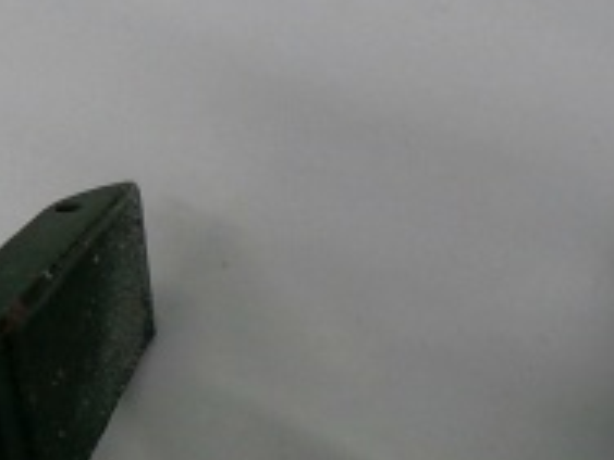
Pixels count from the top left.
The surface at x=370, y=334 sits 11.6cm from the camera.
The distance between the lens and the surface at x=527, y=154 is 12.6cm.
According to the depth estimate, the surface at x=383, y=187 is 12.6cm from the camera.
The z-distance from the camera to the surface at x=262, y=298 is 12.0cm.
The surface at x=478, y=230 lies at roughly 12.2cm from the camera.
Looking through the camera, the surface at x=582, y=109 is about 12.9cm away.
